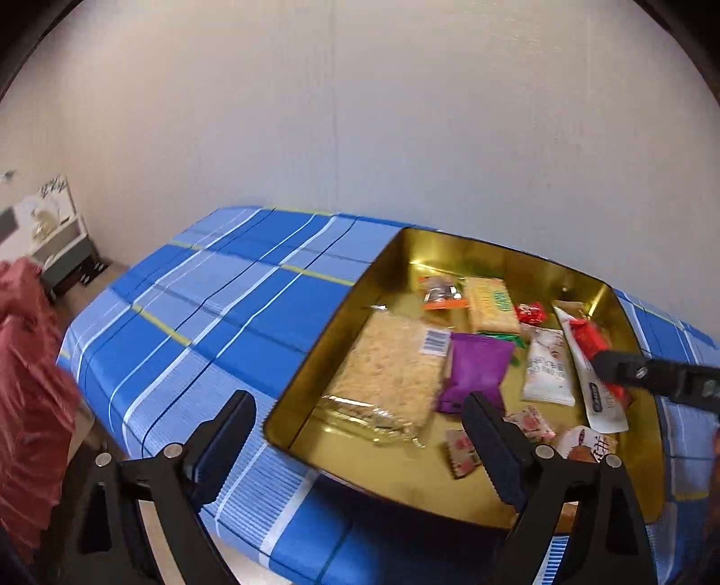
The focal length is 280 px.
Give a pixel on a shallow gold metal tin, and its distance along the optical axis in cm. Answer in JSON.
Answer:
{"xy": [319, 348], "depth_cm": 17.8}

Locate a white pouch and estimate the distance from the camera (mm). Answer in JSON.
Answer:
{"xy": [547, 365], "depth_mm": 190}

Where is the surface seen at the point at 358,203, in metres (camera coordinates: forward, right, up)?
(0.464, 0.000, 0.196)

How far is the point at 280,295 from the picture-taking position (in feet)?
0.974

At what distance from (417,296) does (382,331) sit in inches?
3.61

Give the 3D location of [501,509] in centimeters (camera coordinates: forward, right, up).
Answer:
(12.8, 9.3, -12.7)

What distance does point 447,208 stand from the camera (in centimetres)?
40.6

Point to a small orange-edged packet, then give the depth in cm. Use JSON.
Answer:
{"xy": [441, 295], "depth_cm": 25.8}

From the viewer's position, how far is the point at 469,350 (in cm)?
19.3

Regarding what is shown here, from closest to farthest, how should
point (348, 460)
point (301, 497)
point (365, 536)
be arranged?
1. point (365, 536)
2. point (301, 497)
3. point (348, 460)

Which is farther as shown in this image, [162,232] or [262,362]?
[162,232]

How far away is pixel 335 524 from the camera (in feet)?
0.430

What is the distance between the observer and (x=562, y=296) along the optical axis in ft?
0.885

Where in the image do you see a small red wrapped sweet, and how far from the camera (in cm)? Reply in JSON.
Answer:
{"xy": [531, 313], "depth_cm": 24.6}

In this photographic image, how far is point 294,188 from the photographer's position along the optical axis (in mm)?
489

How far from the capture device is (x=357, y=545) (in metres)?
0.120

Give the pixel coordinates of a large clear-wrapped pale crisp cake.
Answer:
(387, 374)

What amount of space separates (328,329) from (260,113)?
478 mm

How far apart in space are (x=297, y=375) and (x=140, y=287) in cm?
35.7

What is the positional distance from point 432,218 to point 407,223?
0.165 ft

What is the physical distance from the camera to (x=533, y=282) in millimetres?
280

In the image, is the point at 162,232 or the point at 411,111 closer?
the point at 411,111

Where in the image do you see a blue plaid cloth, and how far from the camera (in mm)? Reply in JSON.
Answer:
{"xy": [216, 306], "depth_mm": 286}
